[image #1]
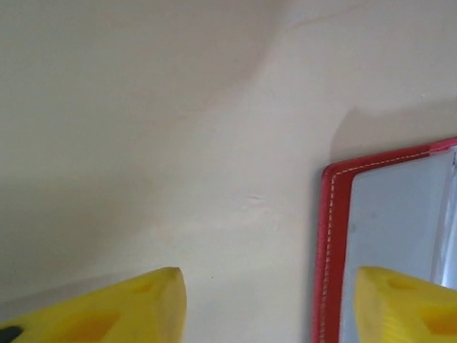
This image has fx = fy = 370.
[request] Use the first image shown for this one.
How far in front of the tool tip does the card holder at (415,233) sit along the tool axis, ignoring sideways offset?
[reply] 6.2 centimeters
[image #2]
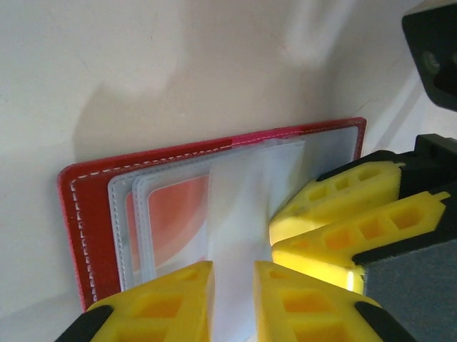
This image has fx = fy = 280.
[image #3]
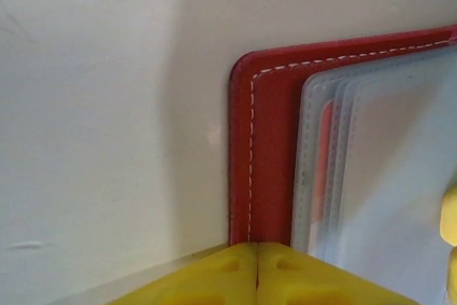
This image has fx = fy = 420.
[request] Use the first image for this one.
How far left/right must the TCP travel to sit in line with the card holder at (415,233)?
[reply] 6.5 centimeters to the right
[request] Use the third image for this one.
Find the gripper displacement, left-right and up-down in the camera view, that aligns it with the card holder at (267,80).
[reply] 0.1 centimeters to the right / 4.3 centimeters up
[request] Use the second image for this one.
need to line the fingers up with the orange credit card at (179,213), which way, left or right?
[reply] left
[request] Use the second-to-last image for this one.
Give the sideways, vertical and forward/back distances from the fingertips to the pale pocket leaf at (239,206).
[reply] 0.3 centimeters to the right / 0.8 centimeters up / 2.9 centimeters forward
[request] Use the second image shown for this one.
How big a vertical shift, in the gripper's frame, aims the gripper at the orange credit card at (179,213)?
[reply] 1.7 centimeters up
